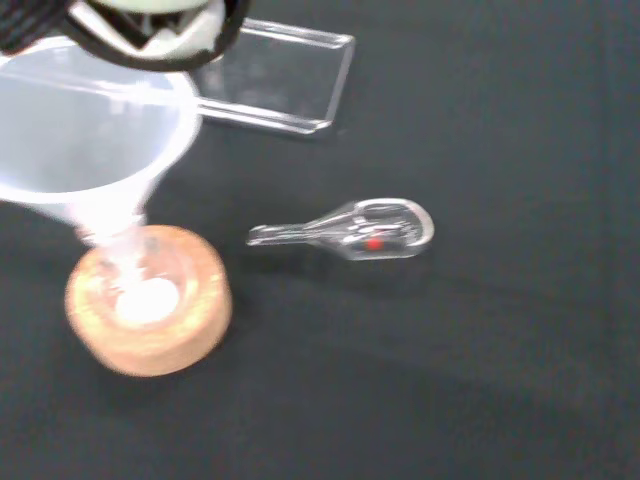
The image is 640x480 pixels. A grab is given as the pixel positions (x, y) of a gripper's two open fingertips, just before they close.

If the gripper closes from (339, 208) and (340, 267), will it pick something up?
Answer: Yes

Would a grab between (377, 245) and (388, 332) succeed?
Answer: No

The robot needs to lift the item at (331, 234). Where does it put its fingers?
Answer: [[350, 196], [350, 278]]

